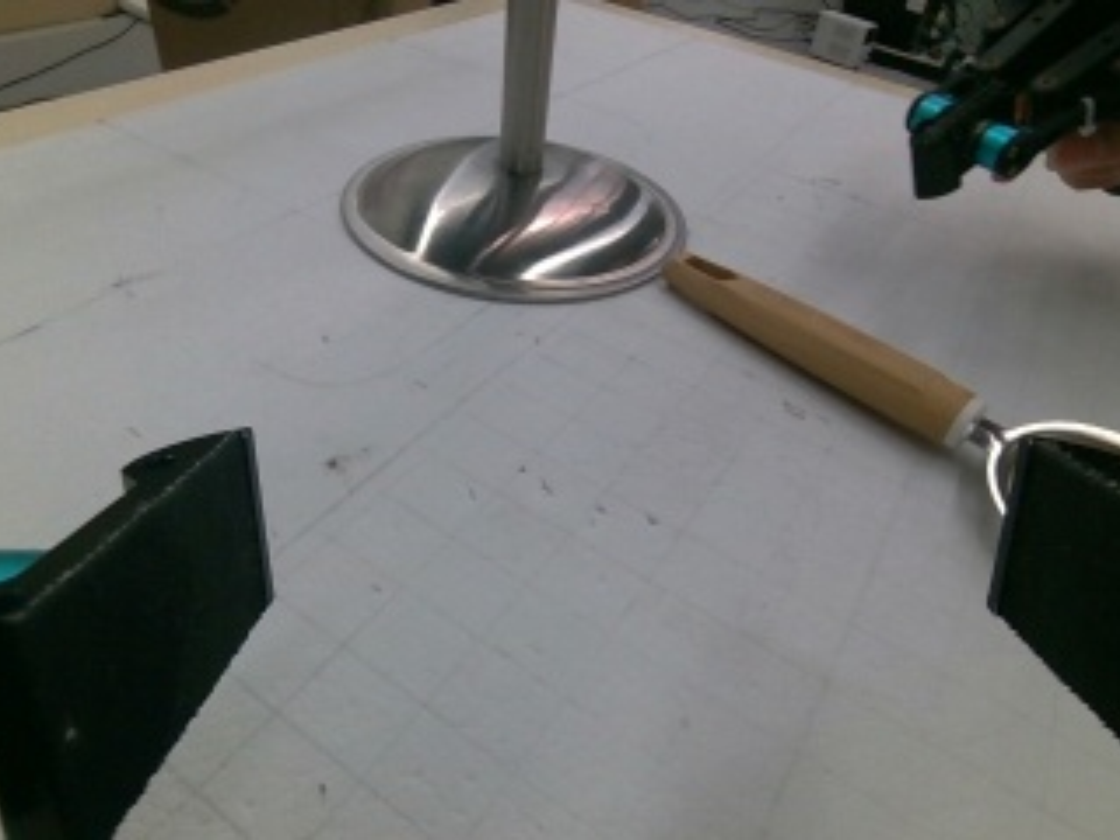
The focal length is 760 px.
In reality, the wooden handle is 2cm wide.
Looking through the camera, the wooden handle is about 26cm away.
The object referred to as the wooden handle is roughly 12cm long.
